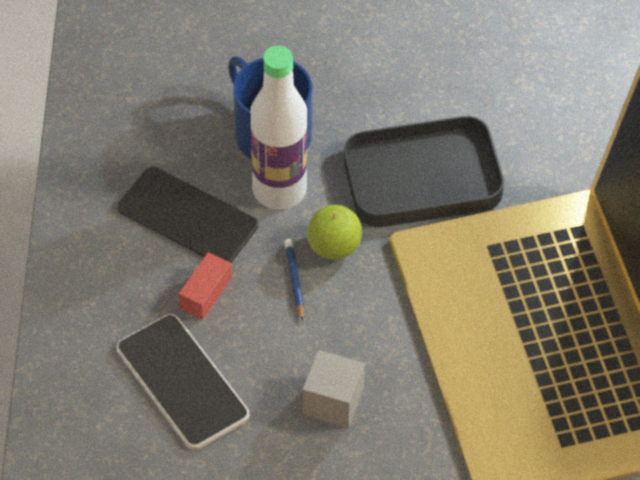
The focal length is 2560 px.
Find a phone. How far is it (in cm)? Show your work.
Location: (182, 381)
Opposite edges: (154, 402), (210, 360)
Apparent size = √((210 − 154)² + (402 − 360)²) = 70 px
Physical size ≈ 7.6 cm
Distance from the camera = focal length × physical size / apparent size = 2560 × 7.6 / 70 = 277.9 cm
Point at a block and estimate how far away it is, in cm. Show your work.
Location: (205, 286)
Opposite edges: (187, 311), (223, 260)
Apparent size = √((223 − 187)² + (311 − 260)²) = 62 px
Physical size ≈ 6.7 cm
Distance from the camera = focal length × physical size / apparent size = 2560 × 6.7 / 62 = 276.6 cm
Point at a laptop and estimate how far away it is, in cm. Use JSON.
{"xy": [539, 323], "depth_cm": 274.0}
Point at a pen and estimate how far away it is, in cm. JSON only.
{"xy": [294, 276], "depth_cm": 277.7}
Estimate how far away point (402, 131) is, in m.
2.882
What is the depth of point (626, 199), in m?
2.747
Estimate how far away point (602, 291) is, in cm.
276.3
